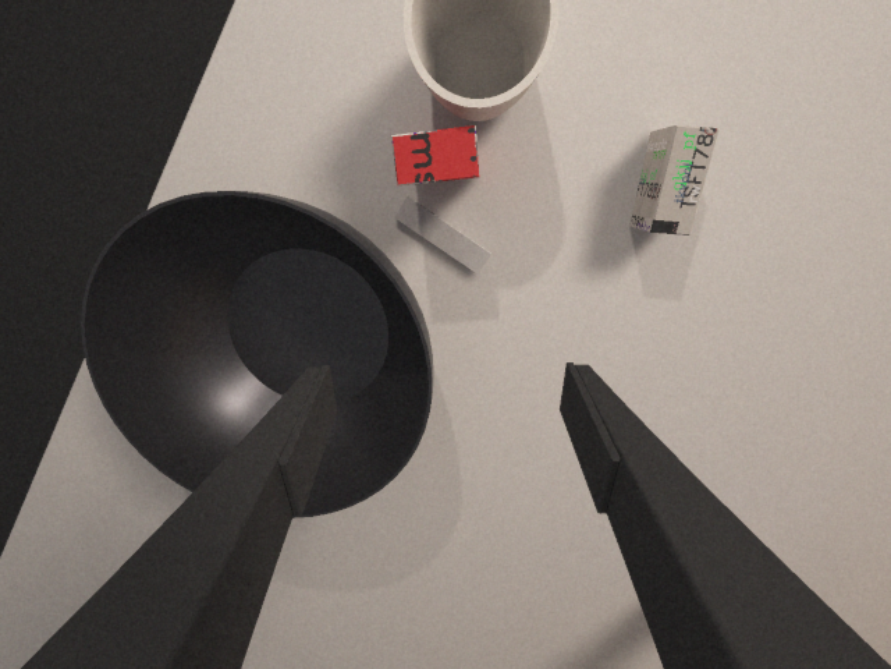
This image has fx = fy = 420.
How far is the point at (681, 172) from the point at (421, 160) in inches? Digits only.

6.0

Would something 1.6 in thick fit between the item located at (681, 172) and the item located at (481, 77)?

yes

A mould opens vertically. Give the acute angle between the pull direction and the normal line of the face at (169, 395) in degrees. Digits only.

68

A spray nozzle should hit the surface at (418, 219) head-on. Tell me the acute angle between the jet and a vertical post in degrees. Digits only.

0

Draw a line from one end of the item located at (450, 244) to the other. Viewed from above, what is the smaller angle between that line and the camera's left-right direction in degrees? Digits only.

33

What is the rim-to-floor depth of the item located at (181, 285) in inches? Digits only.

3.3

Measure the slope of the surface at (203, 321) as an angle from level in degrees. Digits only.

45

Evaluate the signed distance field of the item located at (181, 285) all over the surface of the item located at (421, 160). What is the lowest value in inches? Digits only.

1.3

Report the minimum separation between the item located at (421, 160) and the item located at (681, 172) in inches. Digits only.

4.3

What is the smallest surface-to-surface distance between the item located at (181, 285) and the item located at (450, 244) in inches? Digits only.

1.3

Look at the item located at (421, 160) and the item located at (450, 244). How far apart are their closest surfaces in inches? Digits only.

0.4

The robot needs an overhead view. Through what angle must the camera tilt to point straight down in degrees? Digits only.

21

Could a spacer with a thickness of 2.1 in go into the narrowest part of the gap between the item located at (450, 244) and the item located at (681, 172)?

yes

